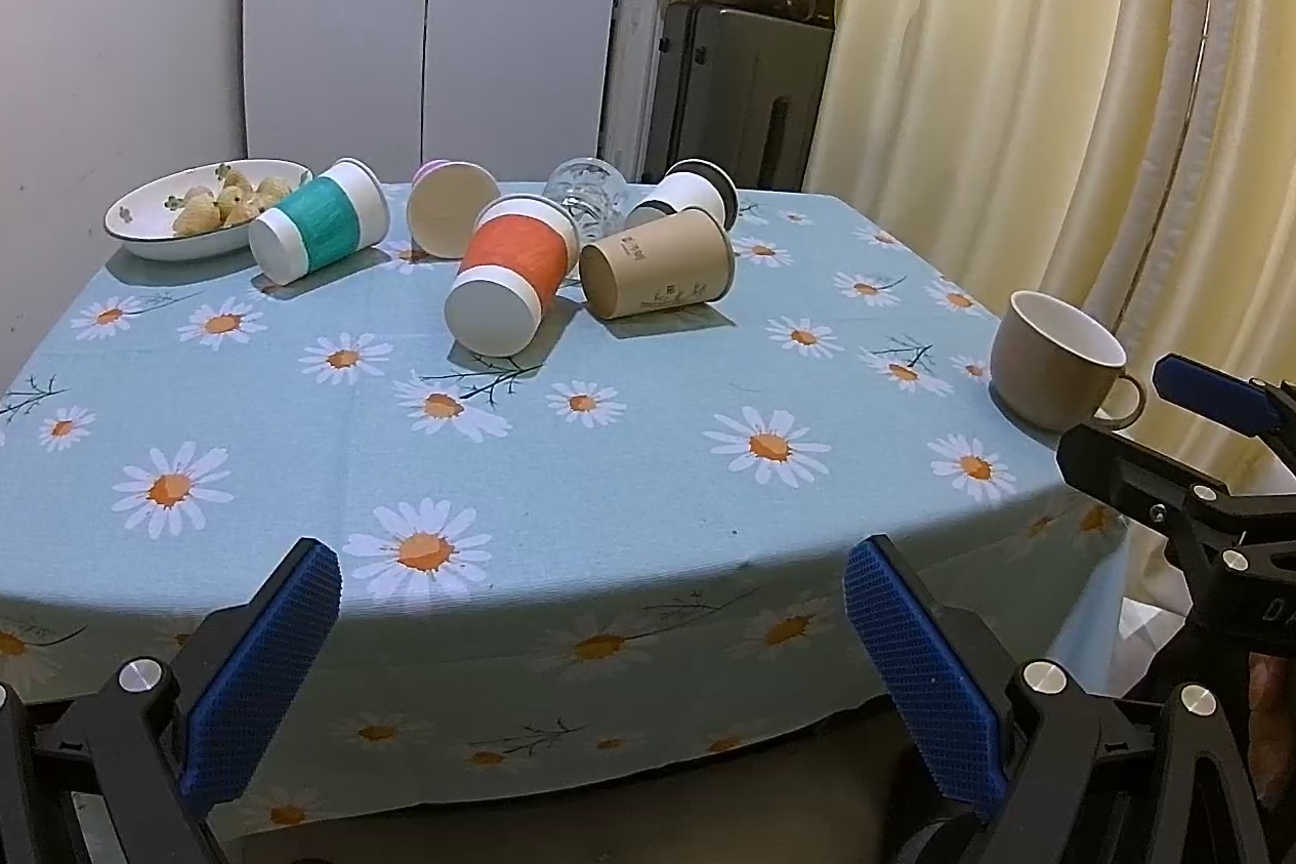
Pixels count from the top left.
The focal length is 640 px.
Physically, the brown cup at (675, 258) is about ten centimetres in length.
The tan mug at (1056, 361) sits thirty-three centimetres from the camera.
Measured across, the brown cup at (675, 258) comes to six centimetres.
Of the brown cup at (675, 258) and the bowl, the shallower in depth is the brown cup.
